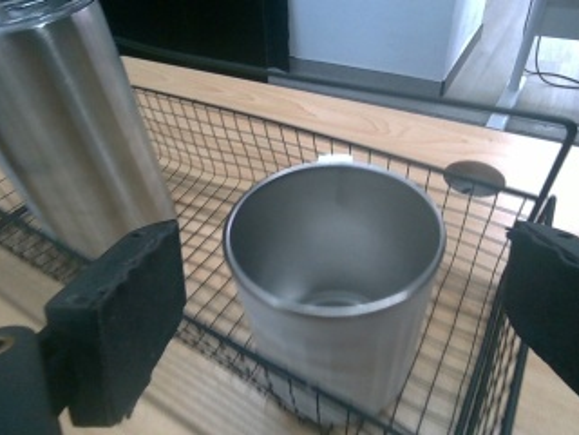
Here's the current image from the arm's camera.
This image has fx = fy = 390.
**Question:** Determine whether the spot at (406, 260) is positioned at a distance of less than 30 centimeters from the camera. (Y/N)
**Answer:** Y.

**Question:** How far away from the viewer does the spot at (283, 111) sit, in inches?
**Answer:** 17.4 inches from the camera.

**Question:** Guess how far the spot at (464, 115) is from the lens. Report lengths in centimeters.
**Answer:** I'd say 165.6 centimeters.

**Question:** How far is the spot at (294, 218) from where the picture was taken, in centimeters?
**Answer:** The depth is 21.1 centimeters.

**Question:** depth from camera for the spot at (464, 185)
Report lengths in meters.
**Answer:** Roughly 0.319 meters from the viewpoint.

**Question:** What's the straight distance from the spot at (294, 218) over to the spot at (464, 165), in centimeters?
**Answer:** I'd say 20.5 centimeters.

